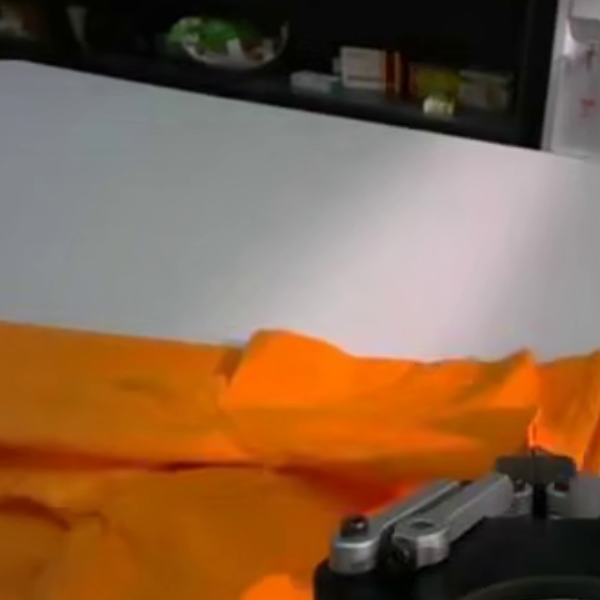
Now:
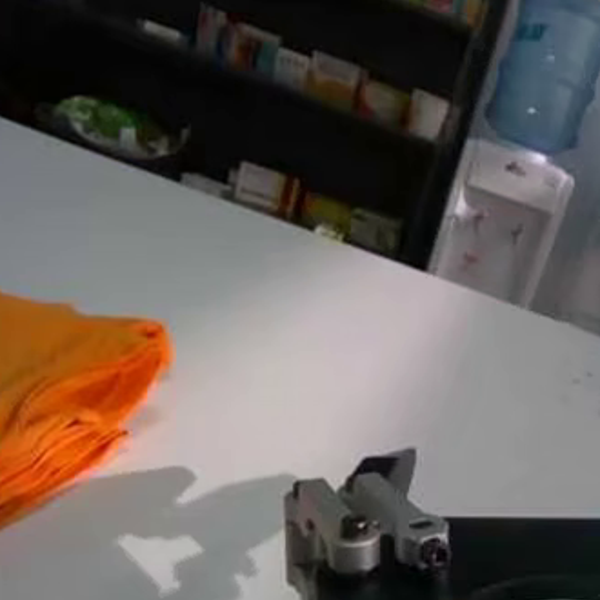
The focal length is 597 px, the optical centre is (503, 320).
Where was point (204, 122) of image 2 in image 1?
[298, 14]
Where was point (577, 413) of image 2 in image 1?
out of view
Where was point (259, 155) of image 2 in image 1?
[360, 34]
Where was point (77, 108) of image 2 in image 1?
[185, 31]
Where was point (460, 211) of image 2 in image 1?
[569, 50]
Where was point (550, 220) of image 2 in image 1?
out of view
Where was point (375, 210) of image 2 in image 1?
[481, 67]
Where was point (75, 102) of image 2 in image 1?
[182, 26]
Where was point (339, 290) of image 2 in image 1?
[428, 190]
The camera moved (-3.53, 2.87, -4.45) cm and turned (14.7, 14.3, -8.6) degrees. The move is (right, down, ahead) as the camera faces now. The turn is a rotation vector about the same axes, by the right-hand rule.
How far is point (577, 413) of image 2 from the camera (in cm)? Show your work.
In image 1: out of view, so can't triangulate
Depth by eye ≈ 48.5 cm
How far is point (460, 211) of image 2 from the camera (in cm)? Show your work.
In image 1: (569, 50)
Lens distortion: small
Corrected for the turn = (569, 50) rotated by (-14.7, -14.3, 8.6) degrees = (445, 220)
Shift in x = 445 − 460 = -15 px
Pixels from centre = 445 − 503 = -58 px
Depth = (focal length × move right − pixels from centre × move ahead) ÷ shift = (597 × (-3.53) − (-58) × (-4.45)) ÷ (-15) = (-2107.41 − 258.1) ÷ (-15) = -2365.51 ÷ (-15) = 157.7 cm
